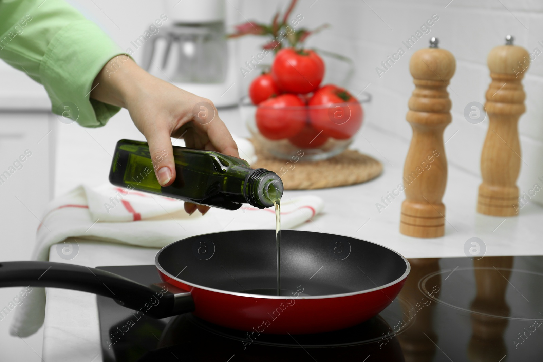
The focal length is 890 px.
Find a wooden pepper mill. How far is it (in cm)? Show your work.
Location: (427, 143)
Endpoints: (420, 236), (434, 37)
Apparent span = √((434 − 420)² + (236 − 37)²) = 199 px
Actual span ≈ 21.9 cm
Depth = focal length × actual span / apparent span = 890 × 21.9 / 199 = 97.9 cm
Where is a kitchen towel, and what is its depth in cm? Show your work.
Location: (140, 227)
Endpoints: (34, 251), (320, 199)
Apparent span = √((320 − 34)² + (251 − 199)²) = 291 px
Actual span ≈ 31.5 cm
Depth = focal length × actual span / apparent span = 890 × 31.5 / 291 = 96.3 cm
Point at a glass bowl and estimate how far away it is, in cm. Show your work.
Location: (312, 131)
Endpoints: (248, 130), (359, 126)
Apparent span = √((359 − 248)² + (130 − 126)²) = 111 px
Actual span ≈ 15.8 cm
Depth = focal length × actual span / apparent span = 890 × 15.8 / 111 = 126.7 cm
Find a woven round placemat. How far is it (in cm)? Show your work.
Location: (321, 170)
Endpoints: (254, 165), (381, 171)
Apparent span = √((381 − 254)² + (171 − 165)²) = 127 px
Actual span ≈ 17.8 cm
Depth = focal length × actual span / apparent span = 890 × 17.8 / 127 = 124.7 cm
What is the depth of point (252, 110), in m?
1.28
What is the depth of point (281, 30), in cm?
146.4
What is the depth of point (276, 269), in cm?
86.9
